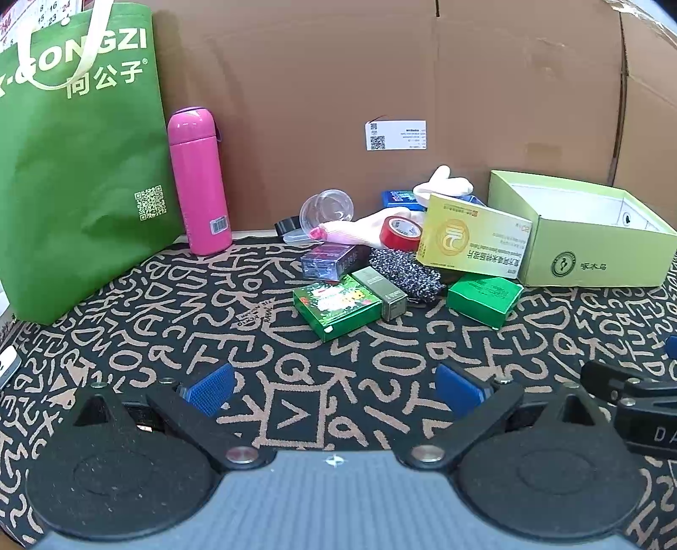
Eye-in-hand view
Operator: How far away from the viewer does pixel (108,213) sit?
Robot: 316 millimetres
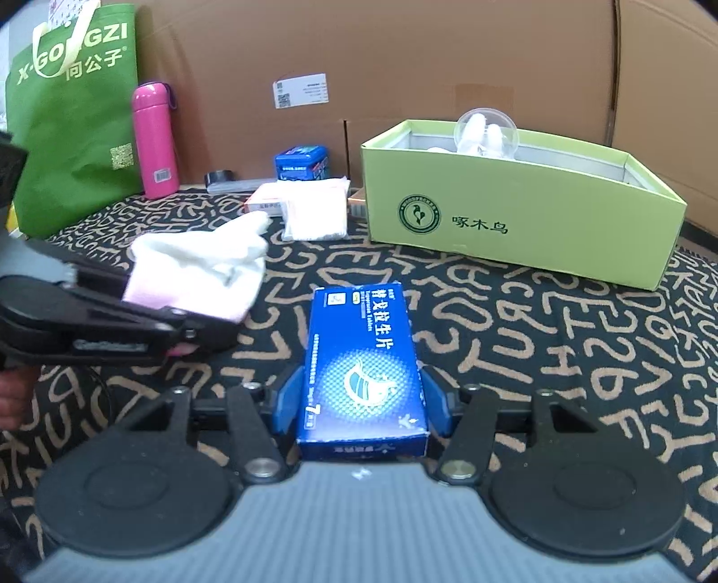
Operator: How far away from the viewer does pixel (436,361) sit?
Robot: 175 millimetres
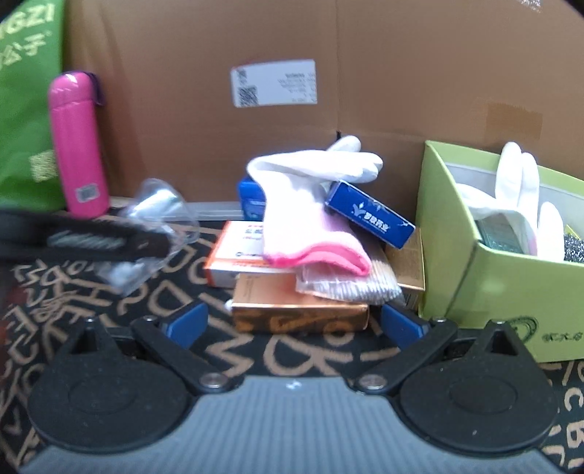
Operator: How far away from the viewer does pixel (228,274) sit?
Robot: 171 millimetres
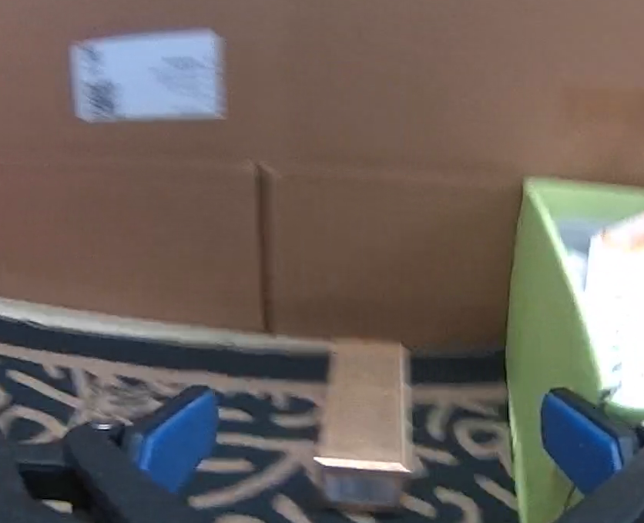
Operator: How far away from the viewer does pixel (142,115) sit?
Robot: 261 millimetres
